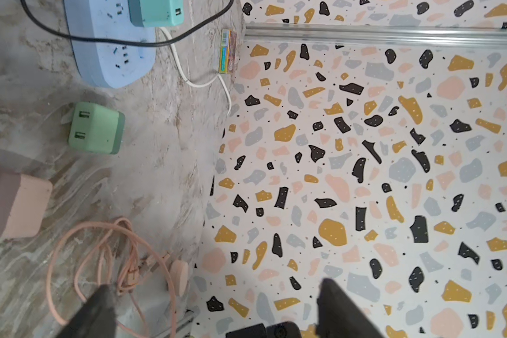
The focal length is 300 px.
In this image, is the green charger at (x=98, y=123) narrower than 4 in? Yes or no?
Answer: Yes.
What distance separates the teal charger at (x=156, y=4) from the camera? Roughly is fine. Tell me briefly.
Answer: The estimated depth of the teal charger at (x=156, y=4) from the camera is 27 cm.
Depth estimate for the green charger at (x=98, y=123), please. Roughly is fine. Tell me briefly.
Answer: The estimated depth of the green charger at (x=98, y=123) from the camera is 27 cm.
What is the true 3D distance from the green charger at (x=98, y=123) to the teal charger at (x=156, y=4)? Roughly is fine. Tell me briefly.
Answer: distance from the green charger at (x=98, y=123) to the teal charger at (x=156, y=4) is roughly 11 cm
